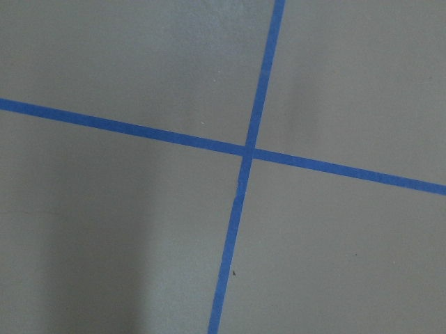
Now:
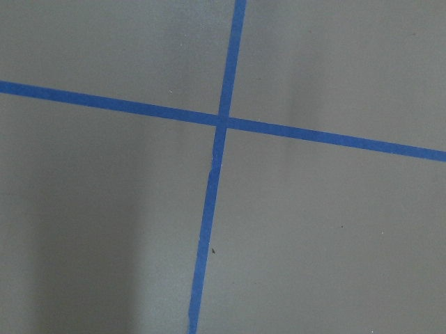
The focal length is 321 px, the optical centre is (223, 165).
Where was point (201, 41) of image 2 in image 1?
[232, 77]
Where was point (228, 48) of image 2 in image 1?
[257, 84]
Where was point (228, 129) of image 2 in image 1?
[253, 160]
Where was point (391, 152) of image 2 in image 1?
[405, 186]
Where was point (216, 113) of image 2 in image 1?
[243, 144]
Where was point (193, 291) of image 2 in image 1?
[213, 311]
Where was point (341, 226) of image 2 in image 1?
[355, 255]
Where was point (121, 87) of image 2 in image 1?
[157, 116]
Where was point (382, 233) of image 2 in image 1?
[393, 263]
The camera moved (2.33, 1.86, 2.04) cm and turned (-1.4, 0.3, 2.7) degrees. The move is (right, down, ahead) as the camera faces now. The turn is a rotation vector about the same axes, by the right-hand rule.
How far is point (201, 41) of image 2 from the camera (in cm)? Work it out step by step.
Match in image 1: (232, 77)
Lens distortion: small
With the camera's turn undone = (232, 77) rotated by (1.4, -0.3, -2.7) degrees = (226, 68)
Shift in y = 68 - 41 = 27 px
Pixels from centre = 68 - 165 = -97 px
Depth = (focal length * move down - pixels from centre * move ahead) / shift = (321 * 1.86 - (-97) * 2.04) / 27 = (597.06 - (-197.88)) / 27 = 794.94 / 27 = 29.4 cm
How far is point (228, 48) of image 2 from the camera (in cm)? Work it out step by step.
Match in image 1: (257, 84)
Lens distortion: small
With the camera's turn undone = (257, 84) rotated by (1.4, -0.3, -2.7) degrees = (251, 74)
Shift in y = 74 - 48 = 26 px
Pixels from centre = 74 - 165 = -91 px
Depth = (focal length * move down - pixels from centre * move ahead) / shift = (321 * 1.86 - (-91) * 2.04) / 26 = (597.06 - (-185.64)) / 26 = 782.7 / 26 = 30.1 cm
